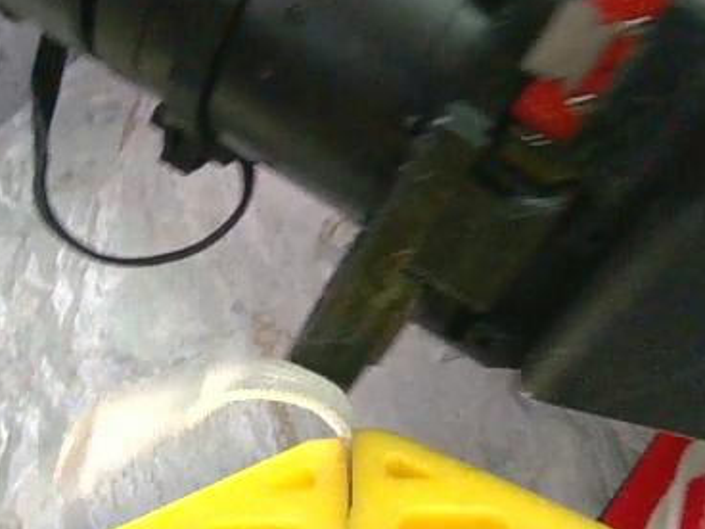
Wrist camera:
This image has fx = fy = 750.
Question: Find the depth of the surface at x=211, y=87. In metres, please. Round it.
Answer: Somewhere near 0.11 metres.

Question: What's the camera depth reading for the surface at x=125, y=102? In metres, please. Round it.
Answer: That's 0.49 metres.

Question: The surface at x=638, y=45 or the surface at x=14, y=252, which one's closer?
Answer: The nearer one is the surface at x=638, y=45.

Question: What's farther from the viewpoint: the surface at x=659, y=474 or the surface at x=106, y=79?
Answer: It would be the surface at x=106, y=79.

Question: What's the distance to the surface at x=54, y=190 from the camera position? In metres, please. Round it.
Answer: Maybe 0.46 metres.

